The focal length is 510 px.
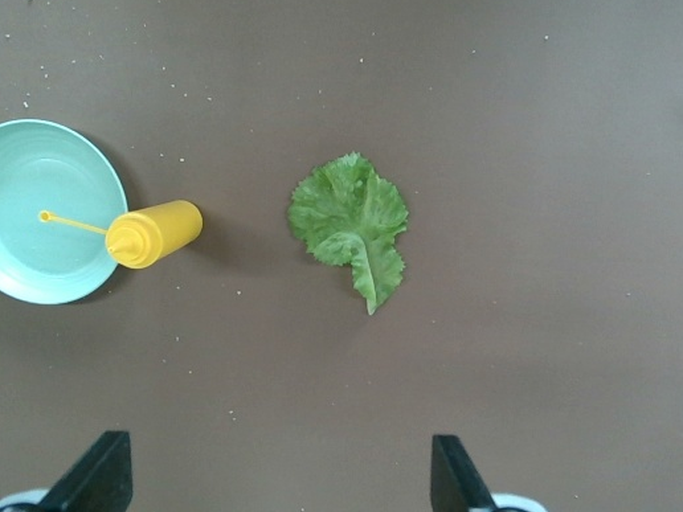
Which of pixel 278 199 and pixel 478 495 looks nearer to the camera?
pixel 478 495

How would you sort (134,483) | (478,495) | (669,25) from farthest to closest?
(134,483) > (669,25) > (478,495)

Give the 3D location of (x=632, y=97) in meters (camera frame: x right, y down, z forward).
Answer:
(0.295, -0.162, 0.531)

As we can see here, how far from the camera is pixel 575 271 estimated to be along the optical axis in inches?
22.18

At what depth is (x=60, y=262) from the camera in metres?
0.560

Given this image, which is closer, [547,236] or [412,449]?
[547,236]

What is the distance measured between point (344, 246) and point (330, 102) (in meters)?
0.151

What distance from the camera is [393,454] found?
0.603 metres

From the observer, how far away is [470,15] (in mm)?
518

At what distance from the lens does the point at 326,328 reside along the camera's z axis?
1.894 feet

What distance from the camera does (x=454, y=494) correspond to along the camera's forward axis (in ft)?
0.400

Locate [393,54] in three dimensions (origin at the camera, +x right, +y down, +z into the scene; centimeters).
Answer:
(5.3, -20.5, 52.5)

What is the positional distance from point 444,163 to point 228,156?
22.9 centimetres

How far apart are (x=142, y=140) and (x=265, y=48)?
0.164 m

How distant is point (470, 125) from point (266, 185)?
0.731 ft

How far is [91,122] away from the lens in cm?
53.8

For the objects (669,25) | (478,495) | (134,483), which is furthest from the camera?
(134,483)

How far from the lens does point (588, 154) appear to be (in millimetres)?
541

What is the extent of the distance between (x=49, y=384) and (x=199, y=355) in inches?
7.42

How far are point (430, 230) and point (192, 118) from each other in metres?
0.281

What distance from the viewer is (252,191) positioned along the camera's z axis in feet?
1.807

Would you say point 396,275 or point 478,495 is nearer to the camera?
point 478,495

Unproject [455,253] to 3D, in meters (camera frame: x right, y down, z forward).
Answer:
(0.123, -0.003, 0.561)
